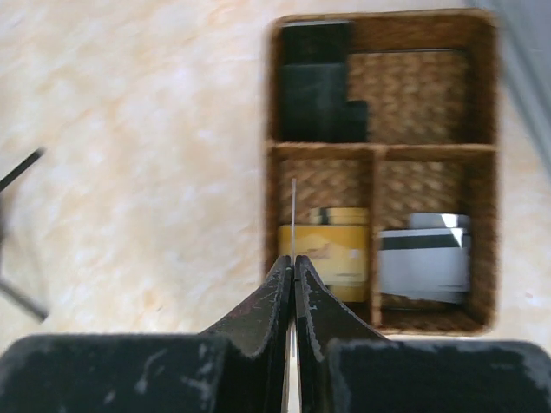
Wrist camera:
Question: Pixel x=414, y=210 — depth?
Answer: about 36.6 cm

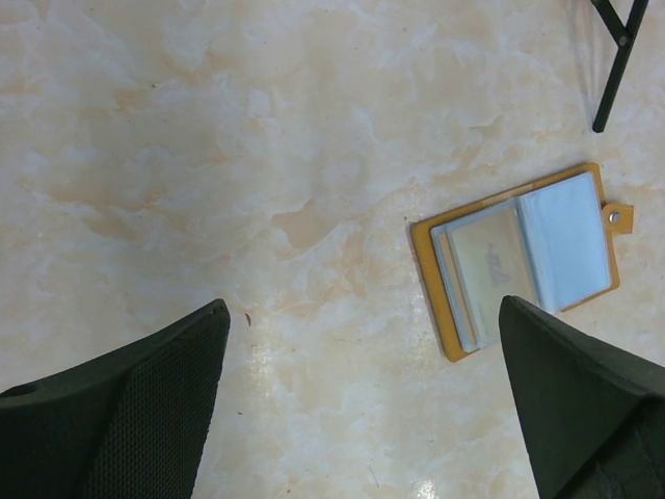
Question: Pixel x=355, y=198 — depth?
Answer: about 29.7 cm

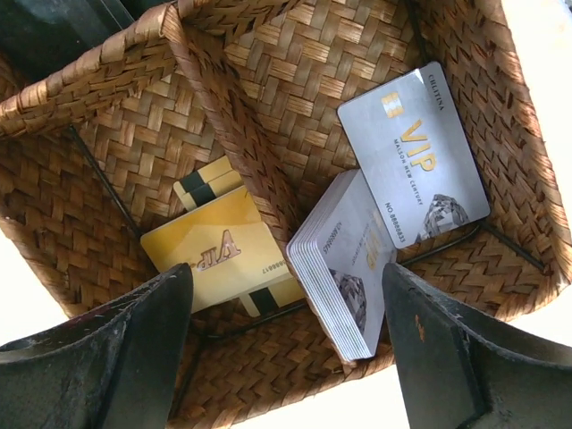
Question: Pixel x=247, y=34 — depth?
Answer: about 19.6 cm

